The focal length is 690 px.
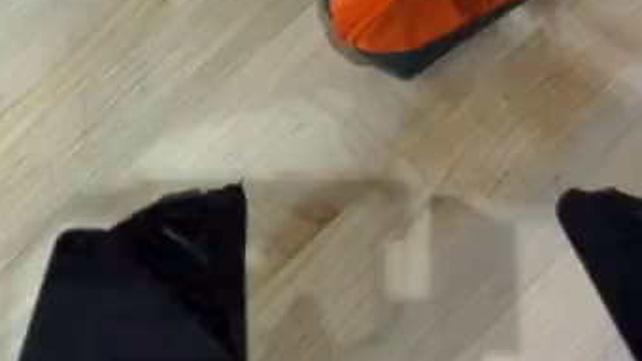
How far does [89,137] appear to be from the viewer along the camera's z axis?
0.35 meters

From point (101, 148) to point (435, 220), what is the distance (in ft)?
0.58

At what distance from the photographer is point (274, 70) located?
1.186 feet

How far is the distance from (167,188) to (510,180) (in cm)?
17.8

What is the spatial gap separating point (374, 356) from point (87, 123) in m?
0.19

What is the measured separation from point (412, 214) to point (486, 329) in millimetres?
67

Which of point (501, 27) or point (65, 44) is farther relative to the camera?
point (501, 27)

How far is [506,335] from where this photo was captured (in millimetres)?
360

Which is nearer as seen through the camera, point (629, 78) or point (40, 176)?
point (40, 176)

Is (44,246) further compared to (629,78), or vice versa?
(629,78)

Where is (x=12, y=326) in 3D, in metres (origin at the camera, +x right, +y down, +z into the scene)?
(-0.154, 0.073, 0.332)

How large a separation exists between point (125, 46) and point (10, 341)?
0.16 metres

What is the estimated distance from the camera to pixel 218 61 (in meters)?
0.36

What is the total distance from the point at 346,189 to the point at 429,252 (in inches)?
2.07

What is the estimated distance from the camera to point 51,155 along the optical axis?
34.3cm

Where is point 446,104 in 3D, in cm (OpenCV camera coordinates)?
(6.5, -4.0, 37.0)

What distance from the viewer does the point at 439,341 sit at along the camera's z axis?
14.02 inches

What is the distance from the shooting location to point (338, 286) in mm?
353

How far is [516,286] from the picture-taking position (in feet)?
1.19

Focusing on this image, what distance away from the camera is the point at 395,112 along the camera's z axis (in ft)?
1.20

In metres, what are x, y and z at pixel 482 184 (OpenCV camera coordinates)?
(0.083, 0.002, 0.368)
